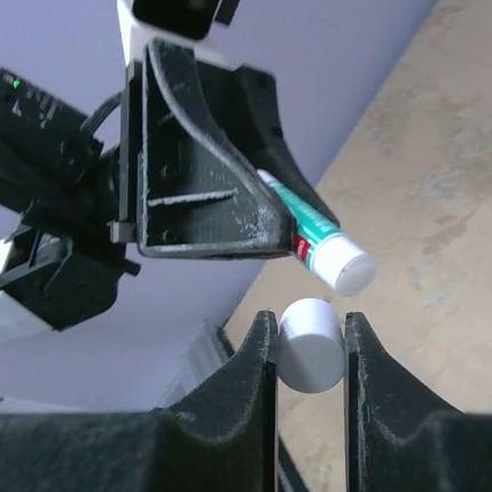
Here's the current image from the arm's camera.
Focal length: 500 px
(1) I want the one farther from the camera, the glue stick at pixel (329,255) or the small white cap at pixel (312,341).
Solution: glue stick
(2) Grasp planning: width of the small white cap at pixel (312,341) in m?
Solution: 0.017
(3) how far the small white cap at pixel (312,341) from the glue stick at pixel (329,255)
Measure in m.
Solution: 0.046
